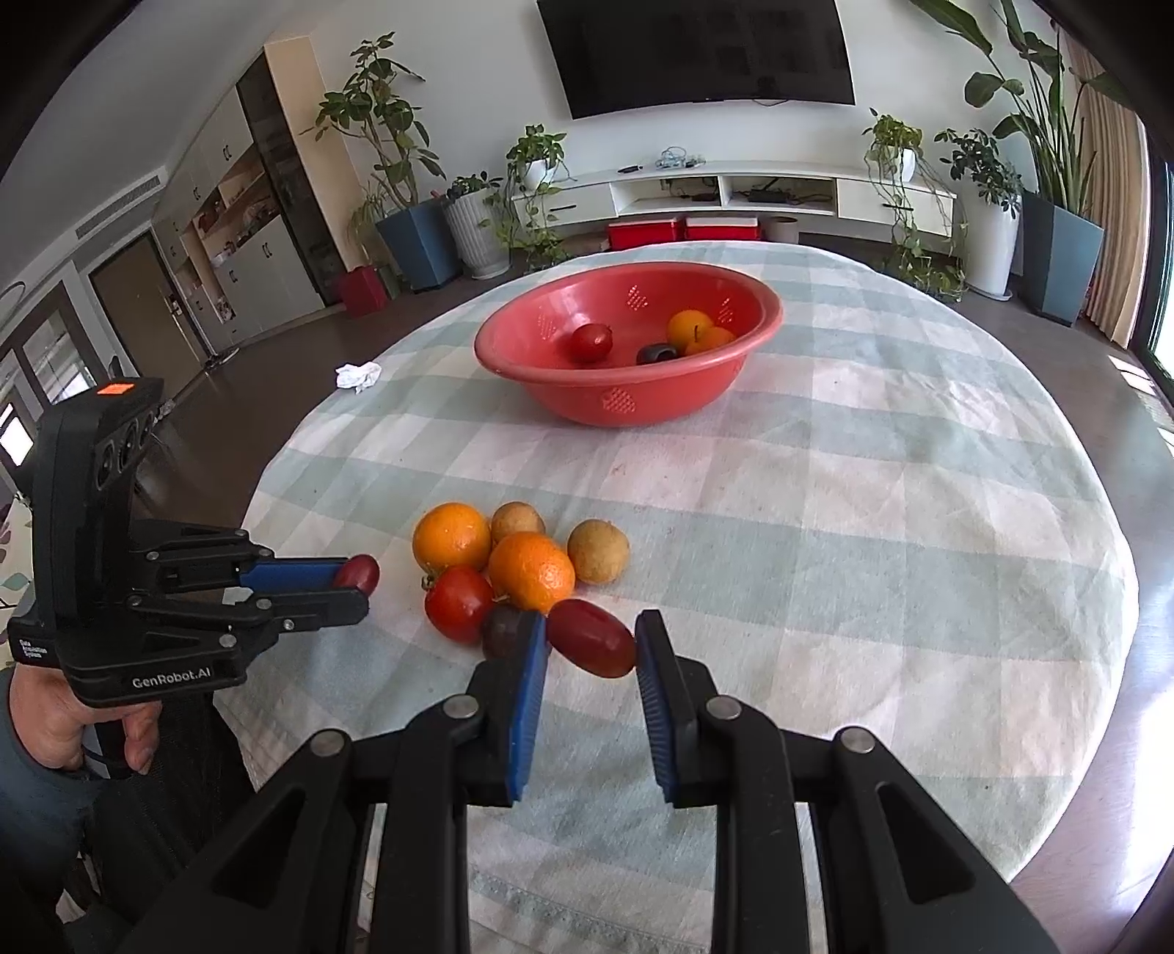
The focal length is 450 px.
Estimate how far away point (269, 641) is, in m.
0.141
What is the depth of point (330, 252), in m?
2.418
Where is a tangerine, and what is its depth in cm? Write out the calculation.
Location: (532, 571)
Edges: (507, 596), (558, 545)
Size in the image = sqrt((558 - 507)^2 + (596 - 545)^2) = 72 px
Physical size: about 2.9 cm
Distance from the camera = focal length * physical size / size in the image = 450 * 2.9 / 72 = 18.1 cm
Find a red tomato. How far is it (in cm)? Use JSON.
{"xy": [458, 601], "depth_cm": 17.7}
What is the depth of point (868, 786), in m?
0.053
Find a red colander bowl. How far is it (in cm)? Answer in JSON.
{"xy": [519, 343], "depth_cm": 30.3}
